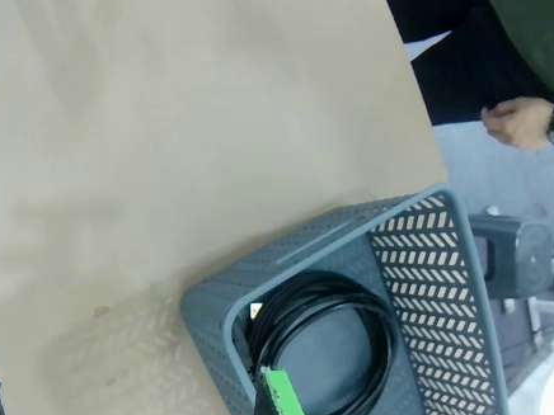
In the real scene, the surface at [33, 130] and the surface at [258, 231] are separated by 21.8 centimetres, point to point.
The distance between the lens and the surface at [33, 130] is 36.7 centimetres.
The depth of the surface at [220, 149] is 37.5 centimetres.
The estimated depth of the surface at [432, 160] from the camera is 38.1 centimetres.
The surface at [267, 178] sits 37.3 centimetres from the camera.
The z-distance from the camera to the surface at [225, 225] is 36.7 centimetres.
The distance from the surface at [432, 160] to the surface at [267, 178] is 14.2 centimetres.
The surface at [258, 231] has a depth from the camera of 36.8 centimetres.
